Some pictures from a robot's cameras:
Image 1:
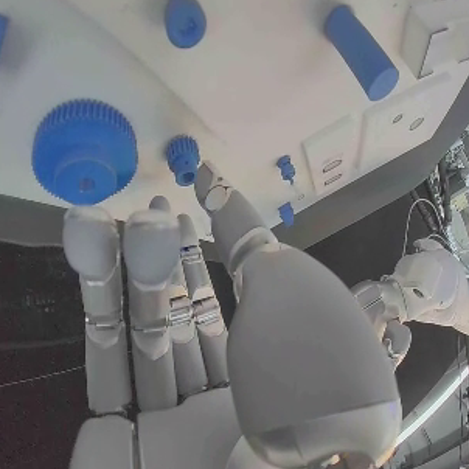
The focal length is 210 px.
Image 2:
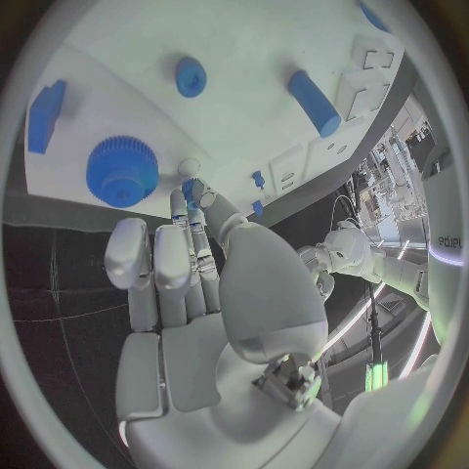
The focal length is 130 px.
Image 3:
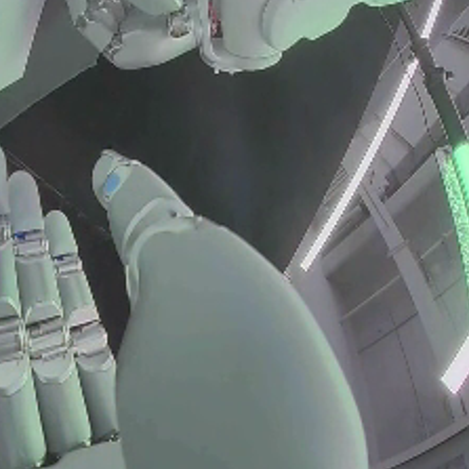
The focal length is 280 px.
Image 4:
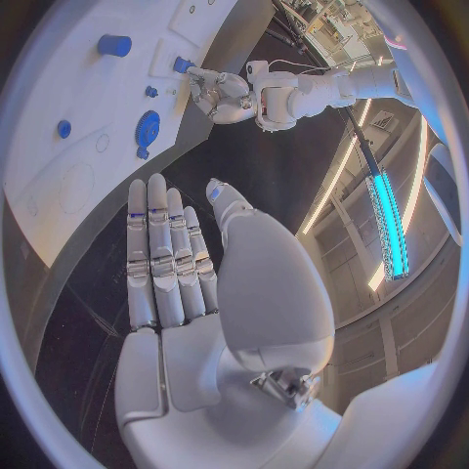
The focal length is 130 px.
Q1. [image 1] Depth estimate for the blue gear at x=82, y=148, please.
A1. 8.6 centimetres.

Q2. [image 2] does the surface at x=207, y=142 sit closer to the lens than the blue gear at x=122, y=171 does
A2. No.

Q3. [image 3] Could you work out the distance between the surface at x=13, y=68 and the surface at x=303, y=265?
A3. 238.0 centimetres.

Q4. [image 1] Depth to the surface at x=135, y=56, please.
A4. 7.6 centimetres.

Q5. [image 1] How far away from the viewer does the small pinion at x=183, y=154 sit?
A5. 13.0 centimetres.

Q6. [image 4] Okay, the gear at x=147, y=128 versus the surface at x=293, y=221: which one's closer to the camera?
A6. The gear at x=147, y=128.

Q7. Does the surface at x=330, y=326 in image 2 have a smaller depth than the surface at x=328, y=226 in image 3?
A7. Yes.

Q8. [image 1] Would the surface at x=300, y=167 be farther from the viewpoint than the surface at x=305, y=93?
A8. Yes.

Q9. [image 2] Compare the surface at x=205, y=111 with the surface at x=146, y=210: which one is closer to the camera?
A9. The surface at x=205, y=111.

